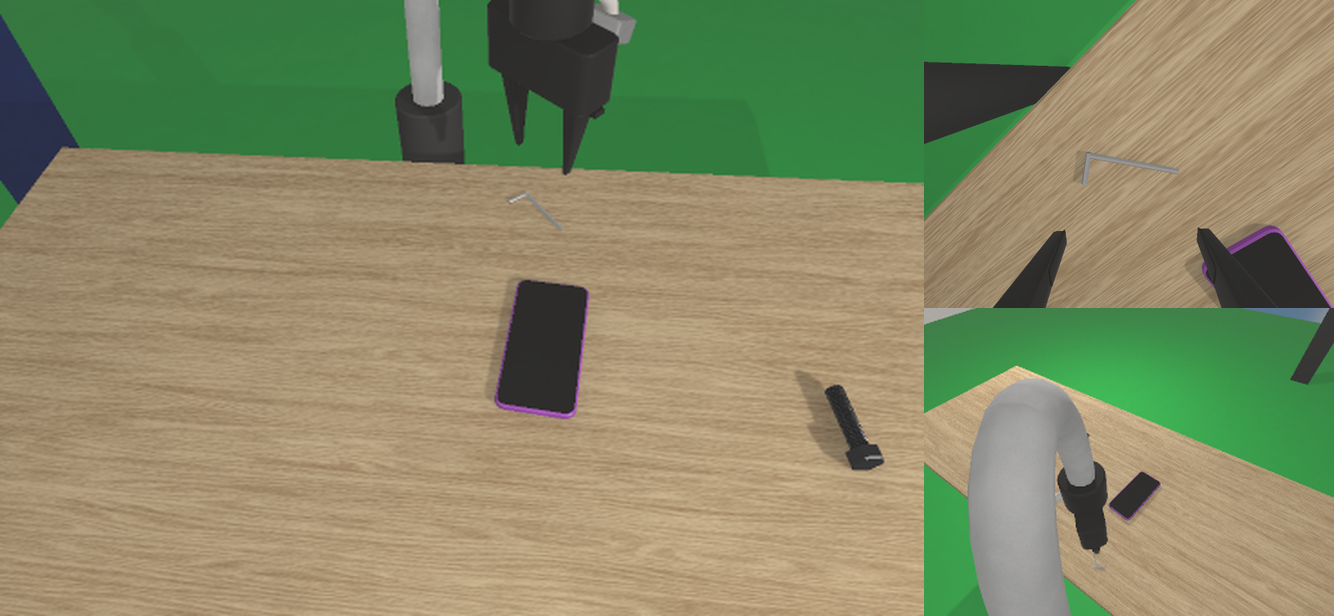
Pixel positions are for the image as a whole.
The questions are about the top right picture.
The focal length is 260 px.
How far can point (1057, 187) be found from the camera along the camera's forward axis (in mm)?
207

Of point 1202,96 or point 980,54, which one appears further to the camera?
point 980,54

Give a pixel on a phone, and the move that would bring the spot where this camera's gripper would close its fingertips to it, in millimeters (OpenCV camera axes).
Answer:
(1276,270), offset (126, 60, 96)

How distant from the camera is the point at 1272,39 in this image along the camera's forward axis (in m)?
0.170

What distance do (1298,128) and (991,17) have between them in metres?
1.040

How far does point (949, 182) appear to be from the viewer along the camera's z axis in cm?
109.9

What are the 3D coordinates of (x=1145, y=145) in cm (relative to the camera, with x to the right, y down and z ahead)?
(1.3, -0.6, 19.4)

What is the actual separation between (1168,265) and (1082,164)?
0.396 ft

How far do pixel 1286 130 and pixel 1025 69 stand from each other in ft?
1.616

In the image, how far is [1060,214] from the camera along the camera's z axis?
0.215 m

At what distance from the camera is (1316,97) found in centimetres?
18.2

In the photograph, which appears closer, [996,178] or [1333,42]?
[1333,42]

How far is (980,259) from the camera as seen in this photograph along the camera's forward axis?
0.757 ft

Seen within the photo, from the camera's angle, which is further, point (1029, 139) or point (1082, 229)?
point (1082, 229)

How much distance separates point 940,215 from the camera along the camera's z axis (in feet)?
0.710

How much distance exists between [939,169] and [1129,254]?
1.173 meters

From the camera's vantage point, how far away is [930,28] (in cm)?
90.9

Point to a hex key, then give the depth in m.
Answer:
(1123, 162), 0.195 m

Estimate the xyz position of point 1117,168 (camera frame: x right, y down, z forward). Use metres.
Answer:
(-0.009, 0.011, 0.201)
